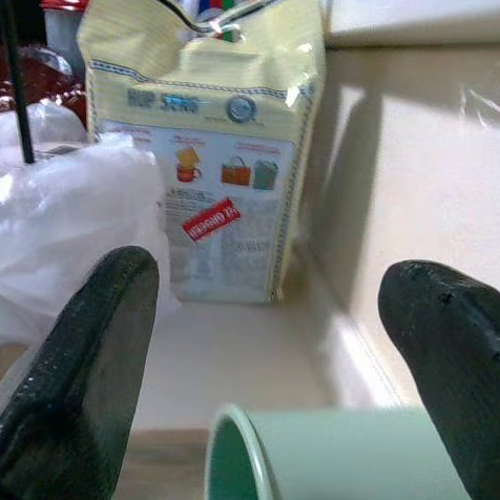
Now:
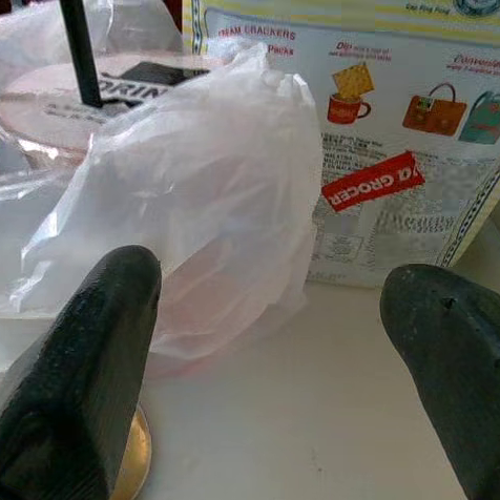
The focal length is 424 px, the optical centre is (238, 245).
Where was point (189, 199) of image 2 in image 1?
[78, 200]
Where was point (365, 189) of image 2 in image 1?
[208, 223]
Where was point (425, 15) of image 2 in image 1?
[215, 121]
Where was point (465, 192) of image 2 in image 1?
[270, 223]
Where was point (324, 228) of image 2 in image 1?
[189, 254]
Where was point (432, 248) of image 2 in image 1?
[262, 263]
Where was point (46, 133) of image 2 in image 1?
[2, 175]
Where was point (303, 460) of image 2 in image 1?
[167, 395]
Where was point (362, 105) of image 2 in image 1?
[195, 170]
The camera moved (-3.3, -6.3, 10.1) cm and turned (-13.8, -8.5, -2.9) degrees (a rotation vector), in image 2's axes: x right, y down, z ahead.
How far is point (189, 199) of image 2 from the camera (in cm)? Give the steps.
Same point in image 1: (78, 200)
Lens distortion: small
Corrected for the turn = (78, 200) rotated by (13.8, 8.5, 2.9) degrees = (145, 89)
Shift in y = 89 - 199 = -110 px
Pixels from centre = 89 - 245 = -156 px
Depth = (focal length * move down - pixels from centre * move ahead) / shift = (424 * (-6.3) - (-156) * 10.1) / (-110) = (-2671.2 - (-1575.6)) / (-110) = -1095.6 / (-110) = 10.0 cm
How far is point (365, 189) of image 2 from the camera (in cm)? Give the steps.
Same point in image 1: (208, 223)
Lens distortion: small
Corrected for the turn = (208, 223) rotated by (13.8, 8.5, 2.9) degrees = (275, 117)
Shift in x = 275 - 365 = -90 px
Pixels from centre = 275 - 238 = 37 px
Depth = (focal length * move right - pixels from centre * move ahead) / shift = (424 * (-3.3) - 37 * 10.1) / (-90) = (-1399.2 - 373.7) / (-90) = -1772.9 / (-90) = 19.7 cm
